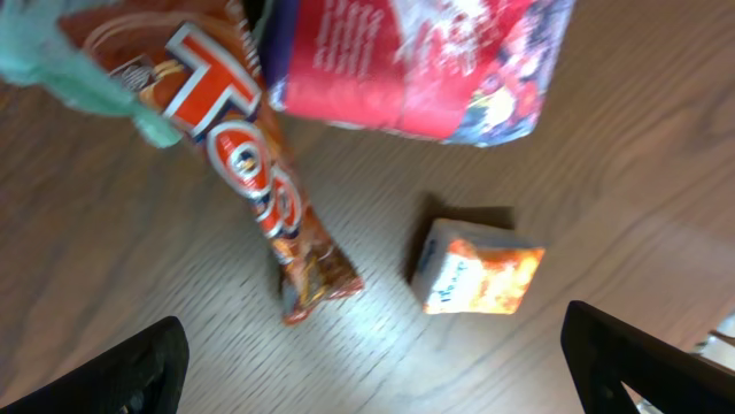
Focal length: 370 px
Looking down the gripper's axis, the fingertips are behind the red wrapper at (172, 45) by forty-eight millimetres.
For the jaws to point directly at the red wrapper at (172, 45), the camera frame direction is up.
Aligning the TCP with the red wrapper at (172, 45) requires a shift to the left.
